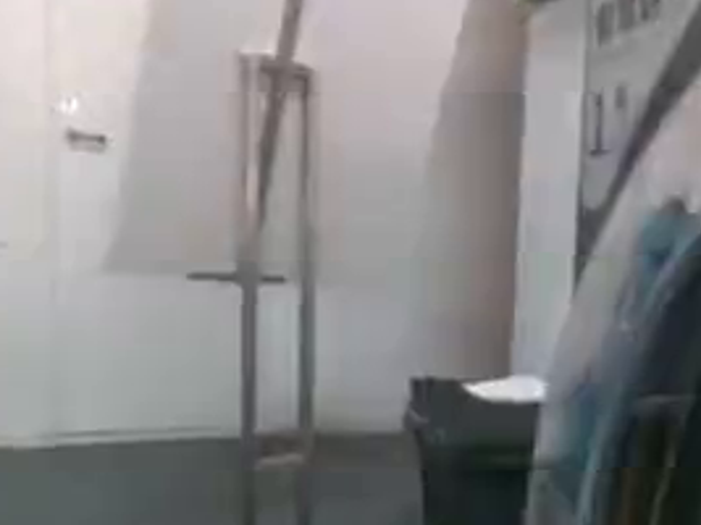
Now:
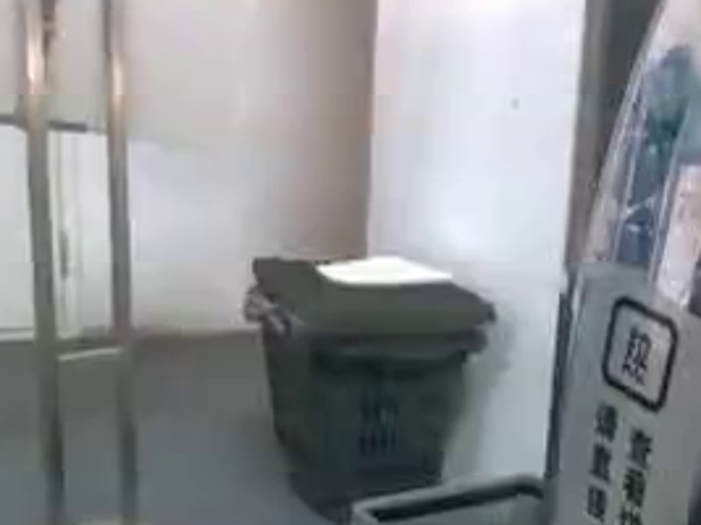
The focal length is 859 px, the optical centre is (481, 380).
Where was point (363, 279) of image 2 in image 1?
[502, 396]
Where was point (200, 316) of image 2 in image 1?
[372, 421]
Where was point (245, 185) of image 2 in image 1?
[413, 305]
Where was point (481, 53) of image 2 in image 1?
hidden
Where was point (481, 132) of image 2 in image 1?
hidden
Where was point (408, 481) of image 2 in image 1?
out of view
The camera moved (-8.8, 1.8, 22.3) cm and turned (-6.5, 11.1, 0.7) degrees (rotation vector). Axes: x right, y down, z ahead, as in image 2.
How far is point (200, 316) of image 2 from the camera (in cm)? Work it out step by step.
Same point in image 1: (372, 421)
Lens distortion: small
Without the rotation = (372, 421) rotated by (6.5, -11.1, -0.7) degrees = (196, 325)
Shift in y = 325 - 316 = 9 px, too small to triangulate
Depth: about 294.6 cm
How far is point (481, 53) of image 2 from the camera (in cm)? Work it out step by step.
Same point in image 1: hidden, so can't triangulate
Depth: about 167.0 cm
